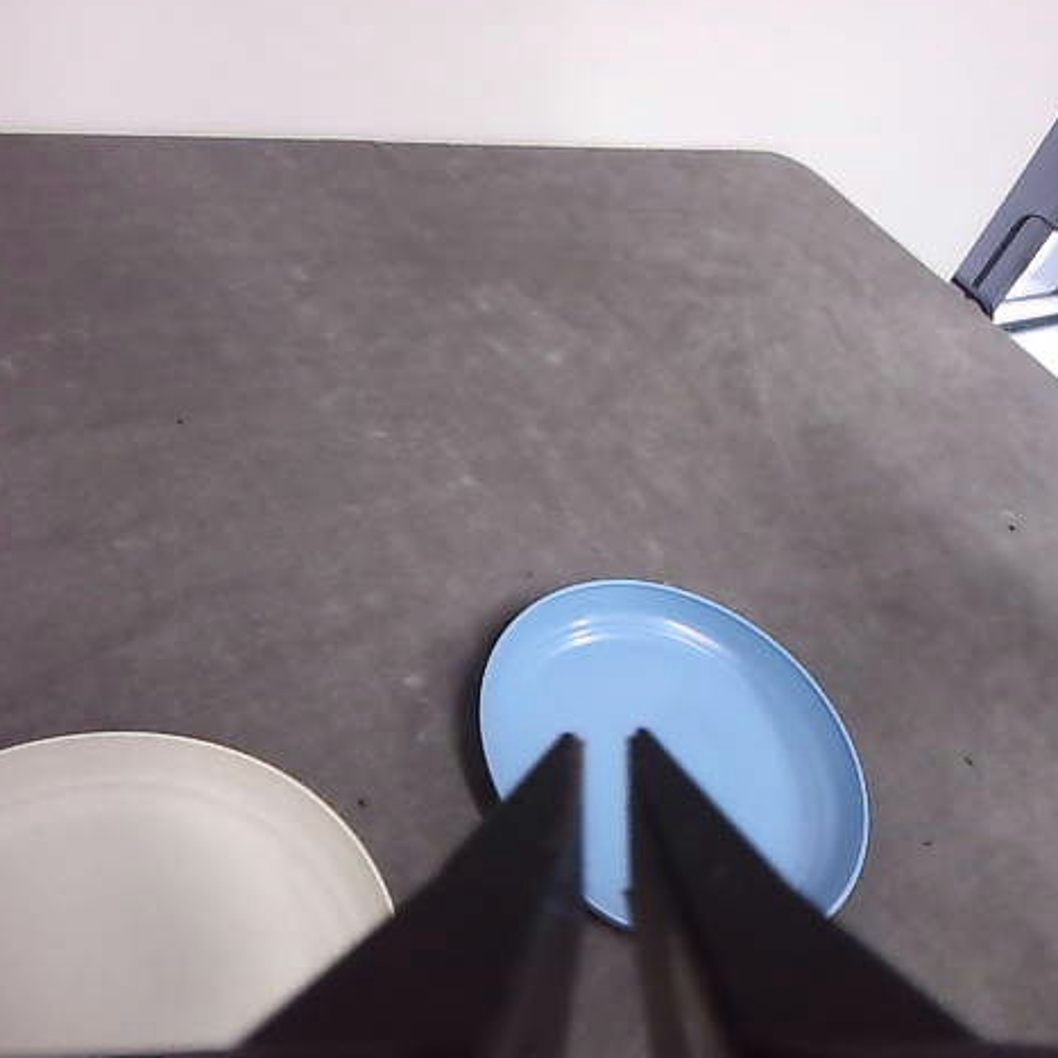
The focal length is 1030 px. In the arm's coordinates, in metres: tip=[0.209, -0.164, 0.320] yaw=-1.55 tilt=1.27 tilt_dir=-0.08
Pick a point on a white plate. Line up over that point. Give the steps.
White plate: at (105, 886)
Where the gripper would land: below the picture
Gap right in the picture ~ -0.099 m
Gap up in the picture ~ 0.134 m
Picture right, in the arm's axes = (cos(yaw), sin(yaw)) = (cos(-1.55), sin(-1.55)) = (0.021, -1.000)
Picture up, in the arm's axes = (-sin(yaw), cos(yaw)) = (1.000, 0.021)
Move = gap right * picture right + gap up * picture up = -0.099 * (0.021, -1.000) + 0.134 * (1.000, 0.021) = (0.132, 0.102) m
Goal = tip + move = (0.209, -0.164) + (0.132, 0.102) = (0.341, -0.062) m
Distance to move = sqrt(0.132**2 + 0.102**2) = 0.167 m
Lined up already (within 0.02 m)? 0.167 >= 0.02, so no
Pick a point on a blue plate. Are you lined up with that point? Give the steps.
Blue plate: at (705, 732)
Where the gripper would land: below the picture
Gap right in the picture ~ 0.146 m
Gap up in the picture ~ 0.263 m
Picture right, in the arm's axes = (cos(yaw), sin(yaw)) = (cos(-1.55), sin(-1.55)) = (0.021, -1.000)
Picture up, in the arm's axes = (-sin(yaw), cos(yaw)) = (1.000, 0.021)
Move = gap right * picture right + gap up * picture up = 0.146 * (0.021, -1.000) + 0.263 * (1.000, 0.021) = (0.266, -0.140) m
Goal = tip + move = (0.209, -0.164) + (0.266, -0.140) = (0.475, -0.304) m
Distance to move = sqrt(0.266**2 + (-0.140)**2) = 0.301 m
Lined up (within 0.02 m)? 0.301 >= 0.02, so no
